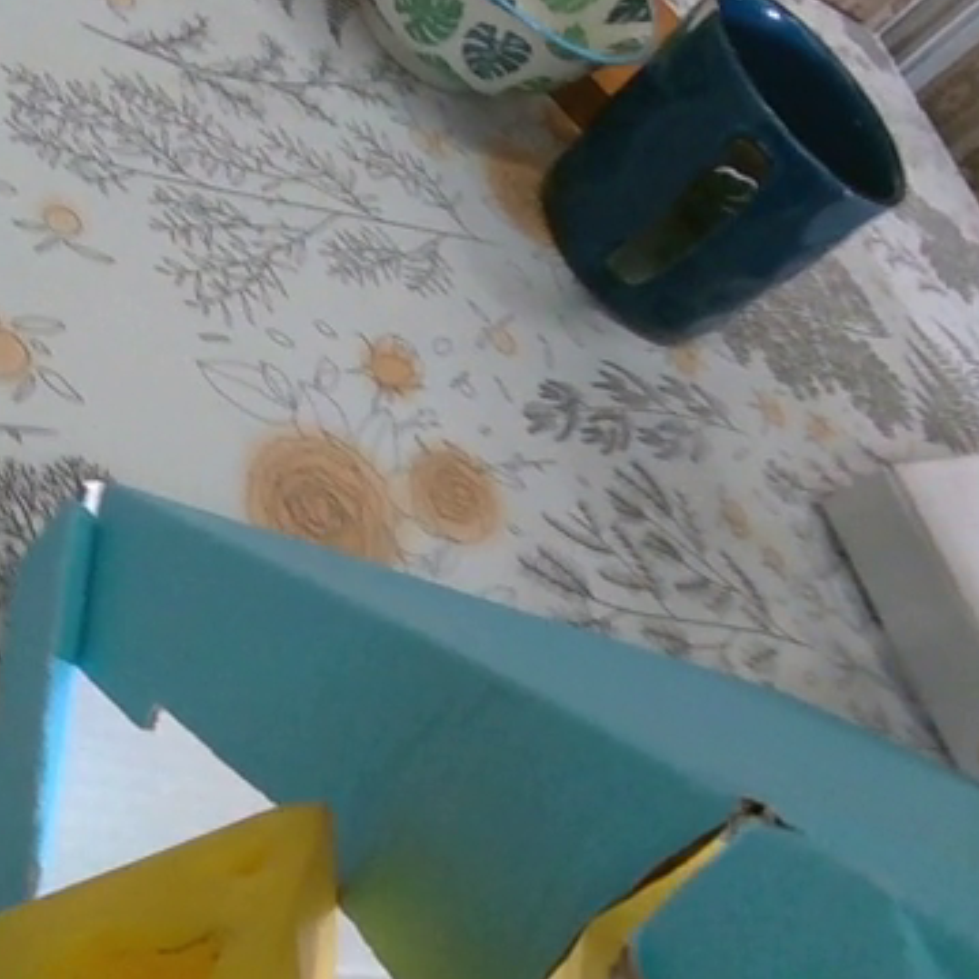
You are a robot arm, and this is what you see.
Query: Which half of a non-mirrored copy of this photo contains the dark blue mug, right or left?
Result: right
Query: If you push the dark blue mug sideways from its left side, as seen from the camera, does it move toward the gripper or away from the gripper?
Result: away from the gripper
